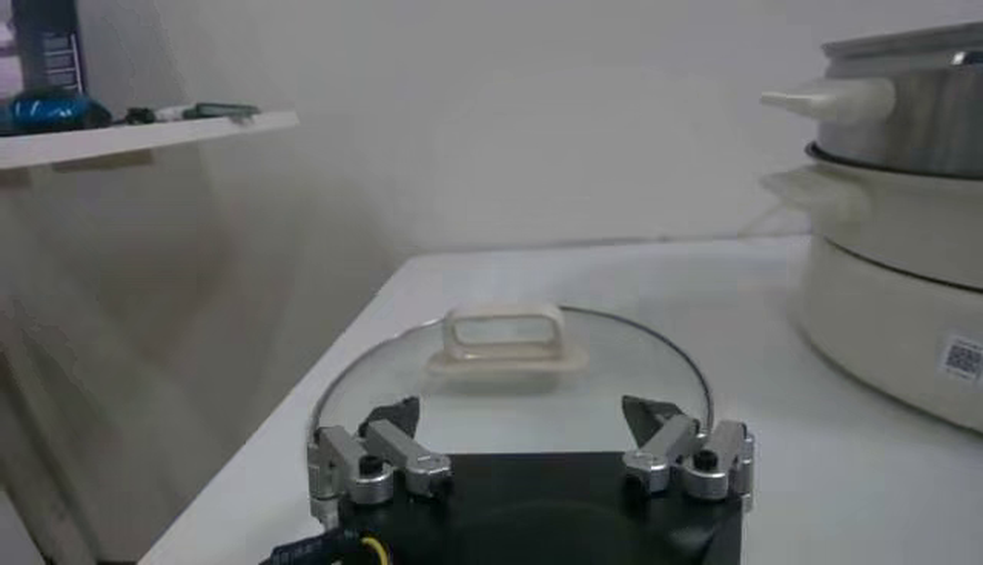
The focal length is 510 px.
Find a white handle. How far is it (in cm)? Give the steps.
Position in the image: (837, 100)
Opposite edges: (762, 102), (894, 102)
Apparent span = 894 − 762 = 132 px
True span ≈ 7.7 cm
Depth = focal length × true span ÷ apparent span = 510 × 7.7 ÷ 132 = 29.8 cm
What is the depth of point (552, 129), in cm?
64.0
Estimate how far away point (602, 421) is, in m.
0.33
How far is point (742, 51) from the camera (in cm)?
58.1
